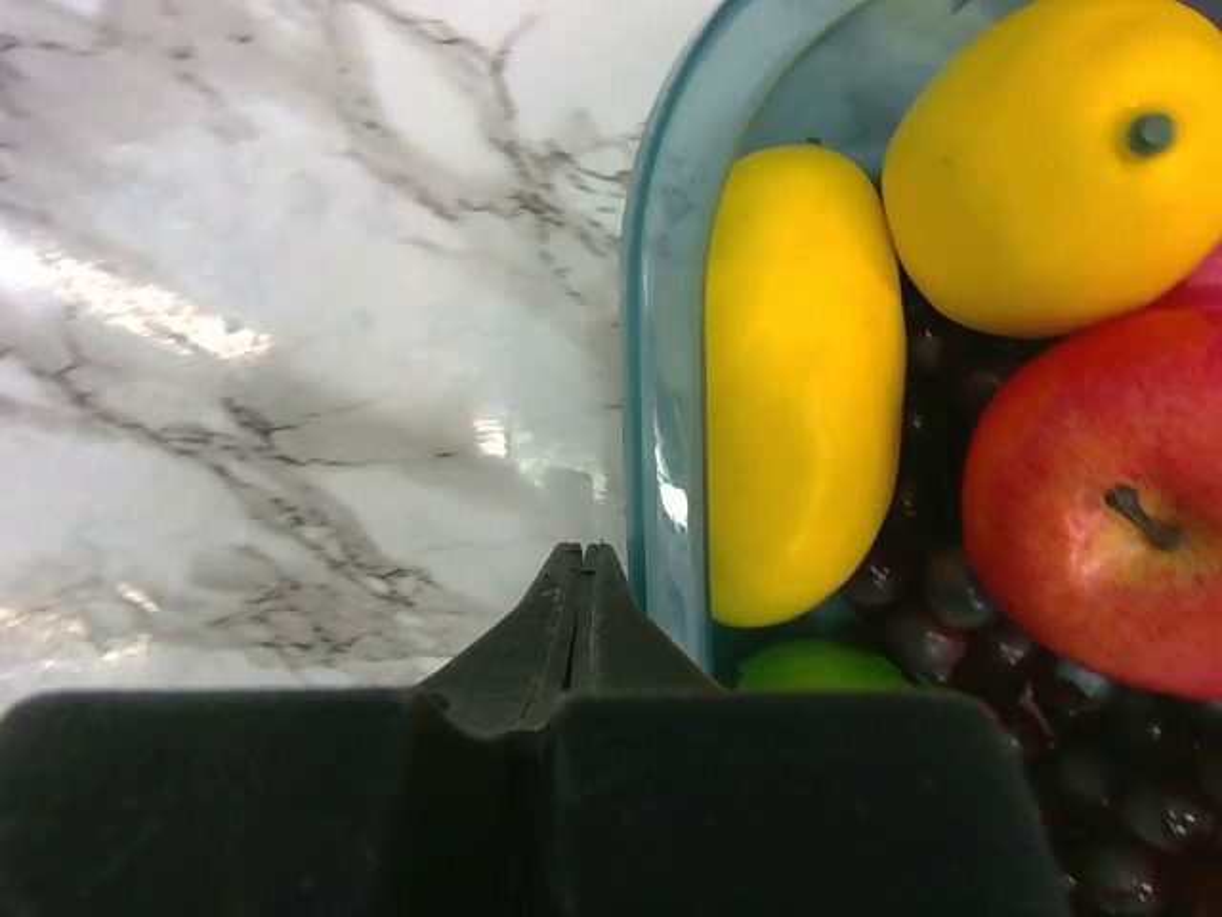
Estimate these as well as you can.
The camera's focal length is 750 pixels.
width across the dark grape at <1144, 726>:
1.4 centimetres
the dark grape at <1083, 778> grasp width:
1.5 centimetres
